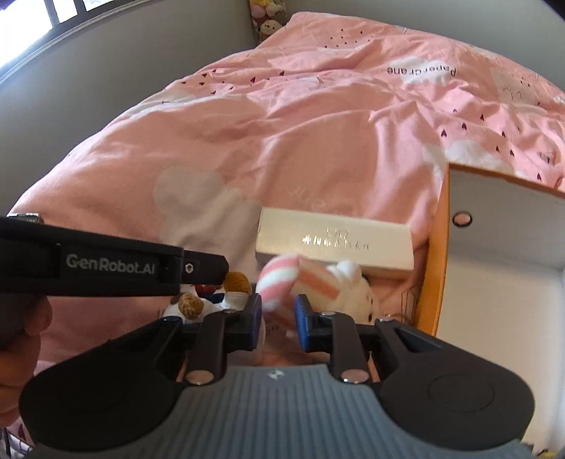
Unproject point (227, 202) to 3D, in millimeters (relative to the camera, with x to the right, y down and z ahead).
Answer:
(-53, -37, 277)

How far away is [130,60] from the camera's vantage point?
1.011 metres

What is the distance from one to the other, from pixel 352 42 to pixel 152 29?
1.114 meters

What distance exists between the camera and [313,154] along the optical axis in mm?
312

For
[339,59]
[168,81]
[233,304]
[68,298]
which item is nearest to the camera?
[233,304]

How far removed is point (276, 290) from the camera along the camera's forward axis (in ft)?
0.572

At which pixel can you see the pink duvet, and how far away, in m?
(283,141), 0.307 m

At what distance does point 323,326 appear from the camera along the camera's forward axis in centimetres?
9.5

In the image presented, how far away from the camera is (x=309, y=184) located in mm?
302

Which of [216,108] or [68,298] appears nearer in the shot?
[68,298]

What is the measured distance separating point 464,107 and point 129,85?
1.473 m

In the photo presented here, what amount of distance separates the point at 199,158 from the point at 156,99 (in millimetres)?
288

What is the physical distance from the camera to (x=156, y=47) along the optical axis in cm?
109.7

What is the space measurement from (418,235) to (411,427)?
274 mm

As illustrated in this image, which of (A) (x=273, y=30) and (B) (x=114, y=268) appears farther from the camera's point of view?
(A) (x=273, y=30)

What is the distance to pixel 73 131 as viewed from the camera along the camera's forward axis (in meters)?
0.932

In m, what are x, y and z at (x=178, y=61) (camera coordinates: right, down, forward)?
(-0.605, -1.068, 1.264)

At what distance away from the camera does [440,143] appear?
1.060 feet
